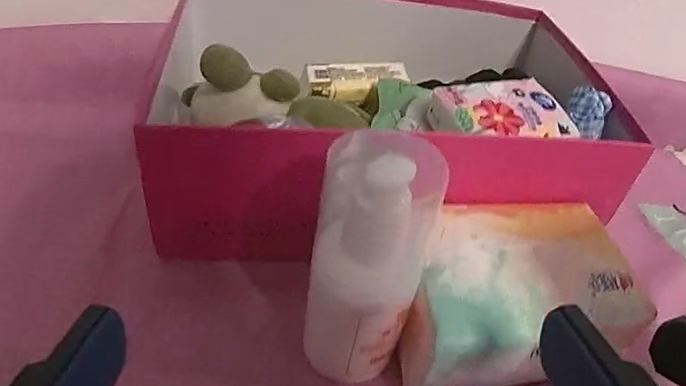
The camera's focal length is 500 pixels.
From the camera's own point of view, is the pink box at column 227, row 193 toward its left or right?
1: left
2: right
1
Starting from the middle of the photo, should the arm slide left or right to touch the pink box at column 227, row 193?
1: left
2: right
1
